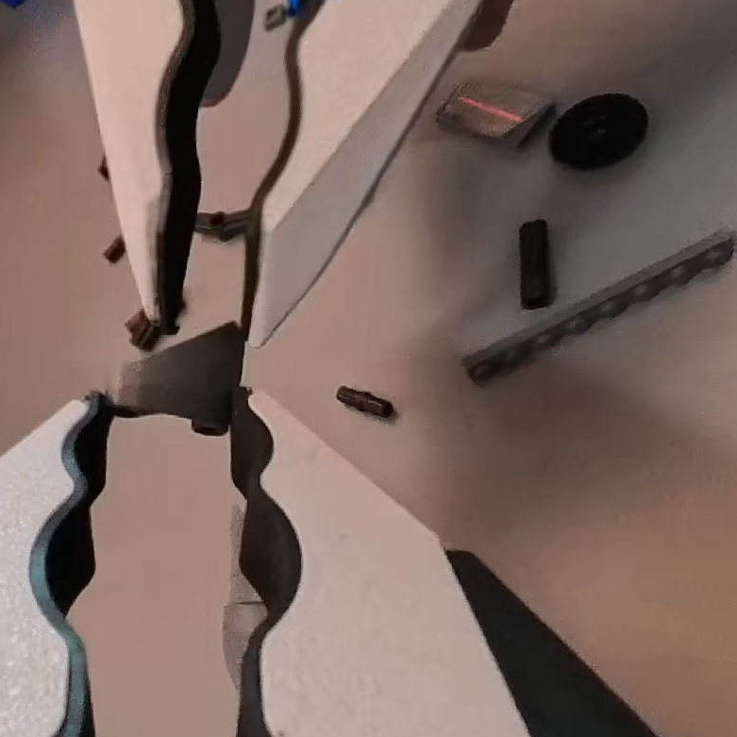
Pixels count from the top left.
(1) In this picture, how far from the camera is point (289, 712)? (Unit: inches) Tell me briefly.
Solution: Along the camera's viewing axis, point (289, 712) is 2.7 in out.
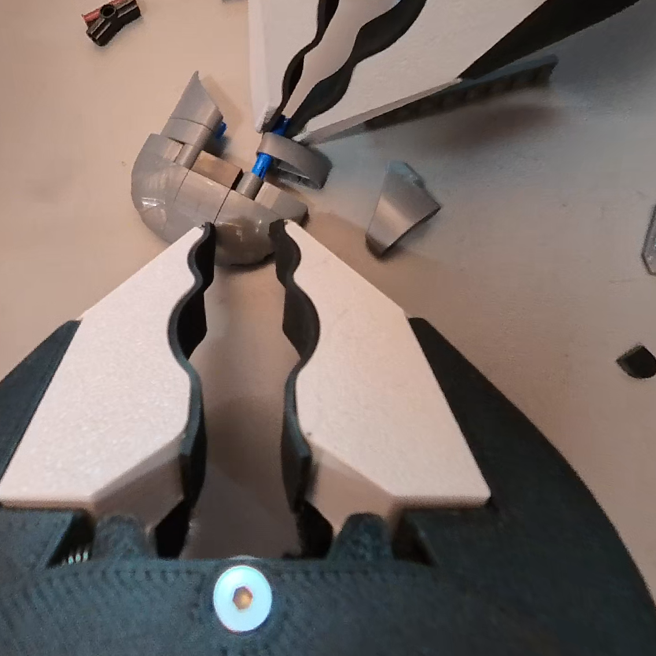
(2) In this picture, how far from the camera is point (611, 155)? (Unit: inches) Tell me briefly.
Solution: Along the camera's viewing axis, point (611, 155) is 6.5 in out.
